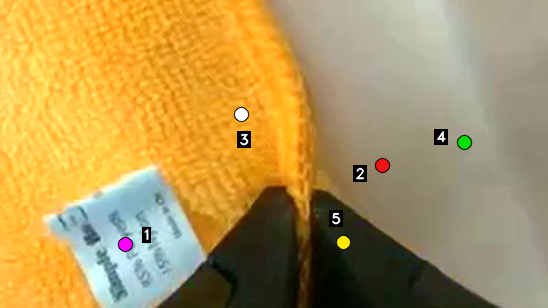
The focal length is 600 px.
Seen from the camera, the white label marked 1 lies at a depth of 11.8 cm.
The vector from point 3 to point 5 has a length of 4.4 cm.
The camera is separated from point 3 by 11.9 cm.
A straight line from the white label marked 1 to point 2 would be 5.3 cm long.
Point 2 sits 11.8 cm from the camera.
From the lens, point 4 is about 11.4 cm away.
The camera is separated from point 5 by 8.2 cm.
